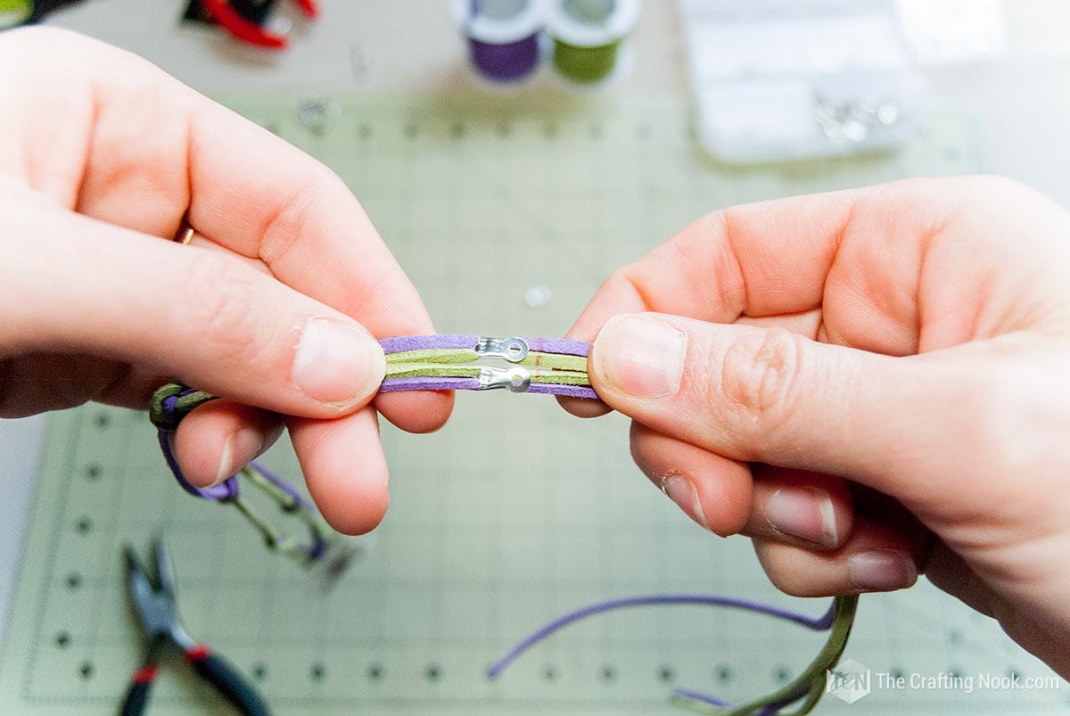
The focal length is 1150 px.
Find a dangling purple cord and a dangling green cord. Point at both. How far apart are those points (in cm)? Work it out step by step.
Dangling purple cord: pixel (657, 600), depth ~ 28.6 cm
Dangling green cord: pixel (803, 679), depth ~ 24.3 cm
Gap across the image ~ 2.7 cm
Depth gap = 28.6 - 24.3 = 4.3 cm
Total distance = sqrt(gap across the image**2 + depth gap**2) = sqrt(2.7**2 + 4.3**2) = 5.1 cm
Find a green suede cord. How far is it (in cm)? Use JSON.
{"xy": [471, 369], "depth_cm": 21.8}
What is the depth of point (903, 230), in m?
0.230
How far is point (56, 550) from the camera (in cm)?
29.2
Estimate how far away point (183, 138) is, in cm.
23.6
